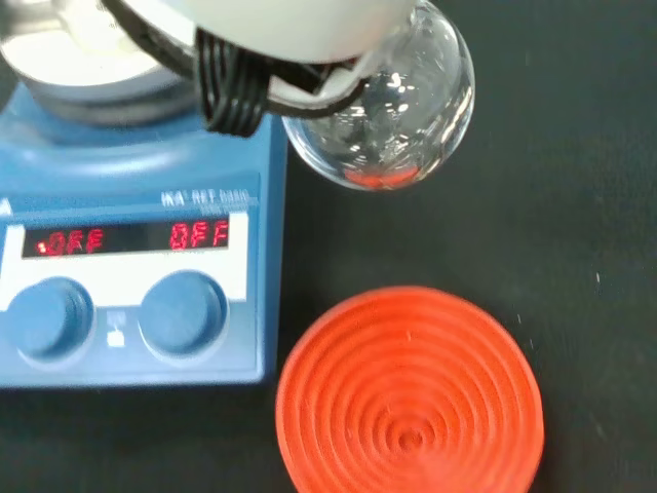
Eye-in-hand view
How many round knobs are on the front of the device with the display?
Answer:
There are two round knobs.
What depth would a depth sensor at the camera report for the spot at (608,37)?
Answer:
It's 35.2 cm away.
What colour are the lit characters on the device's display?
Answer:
Red
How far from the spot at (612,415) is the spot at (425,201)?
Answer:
My estimate is 13.0 cm.
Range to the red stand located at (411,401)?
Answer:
26.2 cm, roughly.
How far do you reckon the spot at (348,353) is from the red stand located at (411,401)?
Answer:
Best guess: 3.2 cm.
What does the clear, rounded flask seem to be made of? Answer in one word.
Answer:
Glass
